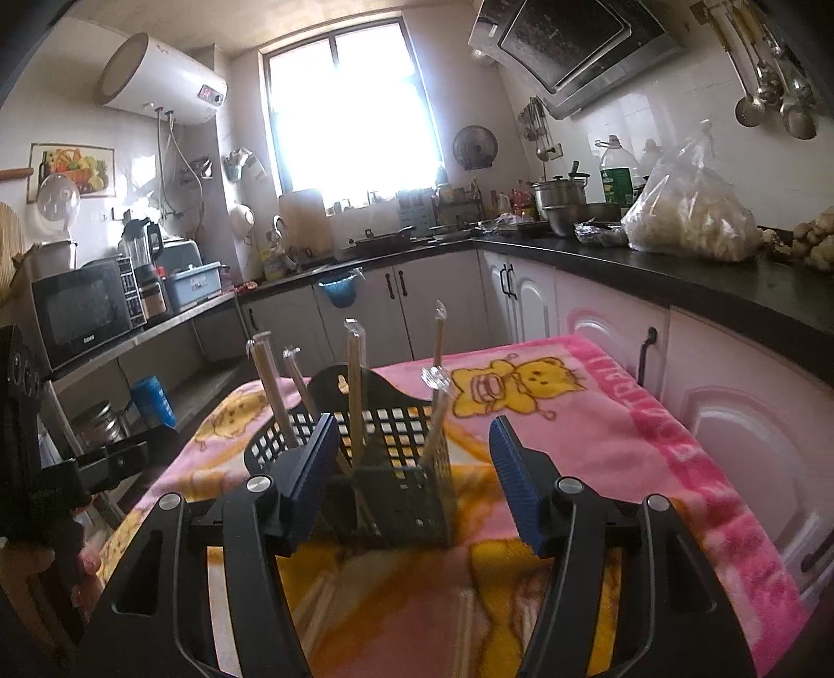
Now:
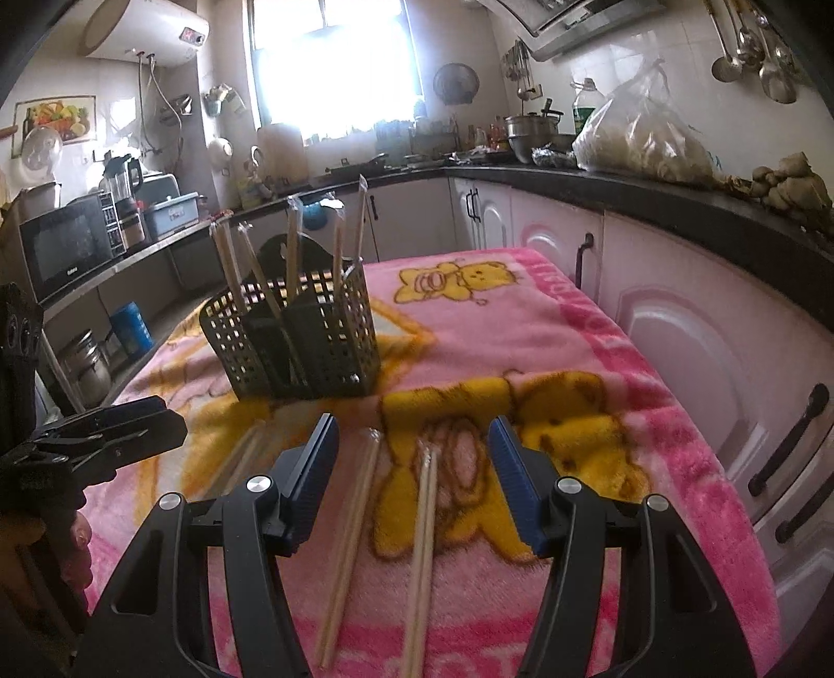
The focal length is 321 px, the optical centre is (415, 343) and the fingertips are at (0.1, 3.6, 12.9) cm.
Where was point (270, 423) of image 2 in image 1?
[341, 577]
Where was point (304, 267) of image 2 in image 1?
[369, 405]
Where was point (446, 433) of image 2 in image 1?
[541, 584]
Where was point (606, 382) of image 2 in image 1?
[688, 503]
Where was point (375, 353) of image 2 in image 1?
[451, 491]
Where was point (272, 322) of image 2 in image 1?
[340, 478]
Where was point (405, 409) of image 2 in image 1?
[497, 563]
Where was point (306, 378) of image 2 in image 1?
[379, 530]
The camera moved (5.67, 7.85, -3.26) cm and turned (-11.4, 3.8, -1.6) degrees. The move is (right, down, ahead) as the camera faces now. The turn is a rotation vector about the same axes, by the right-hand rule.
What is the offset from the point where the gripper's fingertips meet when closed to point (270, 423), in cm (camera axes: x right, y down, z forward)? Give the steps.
In image 1: (341, 577)
Lens distortion: too large to triangulate
Depth ≈ 29.2 cm
Right of the camera ≈ -14.5 cm
Down from the camera ≈ 8.1 cm
From the fingertips = (right, down, depth) - fingertips = (-14.5, 8.1, 29.2) - (0.1, 3.6, 12.9) = (-14.6, 4.5, 16.3) cm
Between the fingers? no
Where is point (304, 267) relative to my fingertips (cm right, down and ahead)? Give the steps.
In image 1: (369, 405)
Lens distortion: too large to triangulate
Depth ≈ 32.2 cm
Right of the camera ≈ -11.8 cm
Down from the camera ≈ -8.0 cm
From the fingertips = (right, down, depth) - fingertips = (-11.8, -8.0, 32.2) - (0.1, 3.6, 12.9) = (-11.9, -11.6, 19.3) cm
Between the fingers? no
